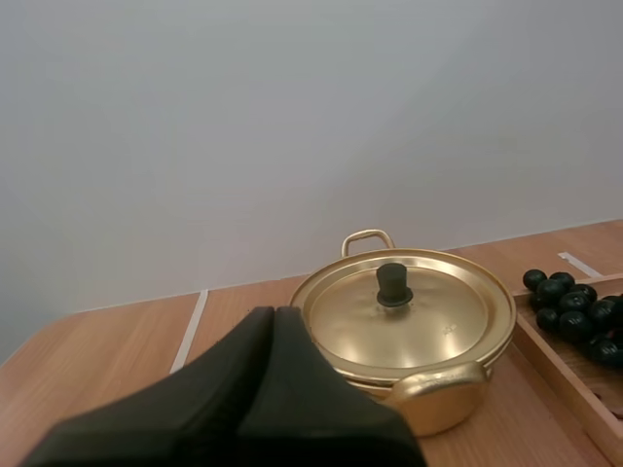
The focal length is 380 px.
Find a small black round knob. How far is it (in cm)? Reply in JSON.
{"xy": [394, 294], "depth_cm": 28.4}
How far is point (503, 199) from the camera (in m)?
0.49
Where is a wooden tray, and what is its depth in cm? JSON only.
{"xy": [576, 379], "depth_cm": 25.9}
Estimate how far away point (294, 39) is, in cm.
39.7
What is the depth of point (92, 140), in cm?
42.5
